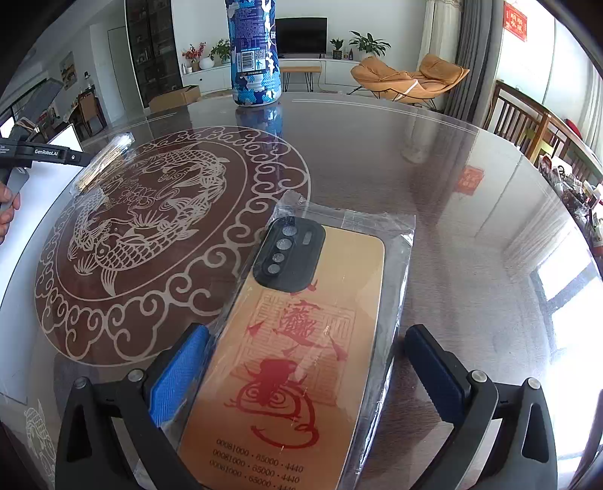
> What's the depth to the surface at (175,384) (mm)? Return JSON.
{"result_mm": 70}
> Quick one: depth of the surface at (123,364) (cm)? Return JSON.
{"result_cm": 9.8}
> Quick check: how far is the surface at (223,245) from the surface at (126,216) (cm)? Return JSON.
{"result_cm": 12.5}
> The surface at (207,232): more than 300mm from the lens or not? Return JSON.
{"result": false}
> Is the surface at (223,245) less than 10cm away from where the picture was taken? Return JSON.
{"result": false}
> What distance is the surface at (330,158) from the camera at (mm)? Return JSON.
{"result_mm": 217}
